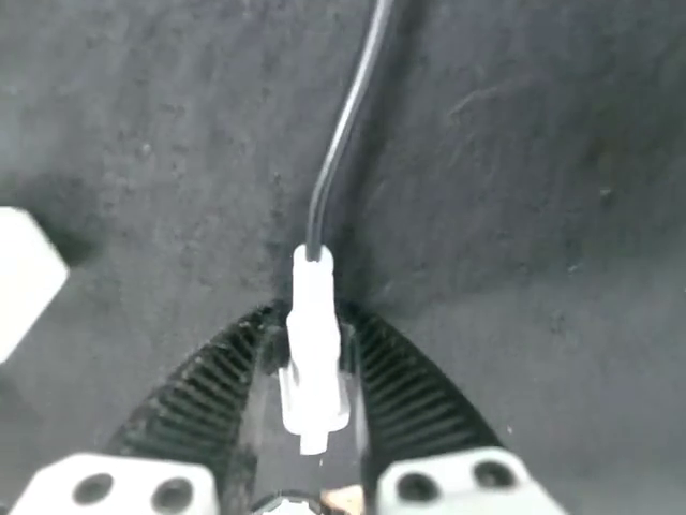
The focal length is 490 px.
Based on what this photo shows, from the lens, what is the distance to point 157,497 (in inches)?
2.94

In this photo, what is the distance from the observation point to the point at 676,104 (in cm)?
8.5

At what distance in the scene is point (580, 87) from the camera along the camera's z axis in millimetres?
84

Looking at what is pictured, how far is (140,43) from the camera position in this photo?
0.269 feet

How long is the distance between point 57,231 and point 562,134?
106mm

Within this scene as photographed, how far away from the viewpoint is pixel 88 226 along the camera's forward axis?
10.7 cm

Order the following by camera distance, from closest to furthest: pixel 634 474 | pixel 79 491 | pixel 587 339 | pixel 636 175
1. pixel 79 491
2. pixel 636 175
3. pixel 587 339
4. pixel 634 474

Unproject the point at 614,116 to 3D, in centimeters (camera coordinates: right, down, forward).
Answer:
(5.0, -2.4, 8.7)

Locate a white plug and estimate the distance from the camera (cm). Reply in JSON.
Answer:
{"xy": [313, 359], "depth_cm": 11.4}

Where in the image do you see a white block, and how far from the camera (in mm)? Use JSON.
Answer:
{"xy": [21, 281], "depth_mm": 100}

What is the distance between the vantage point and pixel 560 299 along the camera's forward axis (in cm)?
11.6

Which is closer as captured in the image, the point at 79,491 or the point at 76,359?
the point at 79,491

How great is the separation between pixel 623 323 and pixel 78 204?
0.424 feet

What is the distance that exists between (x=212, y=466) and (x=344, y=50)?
0.072m

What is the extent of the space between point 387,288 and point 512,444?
0.081 metres

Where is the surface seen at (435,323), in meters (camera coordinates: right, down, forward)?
(0.025, 0.018, 0.123)

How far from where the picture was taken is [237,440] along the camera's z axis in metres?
0.086

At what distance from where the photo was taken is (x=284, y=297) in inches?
4.67

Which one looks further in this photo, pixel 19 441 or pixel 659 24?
pixel 19 441
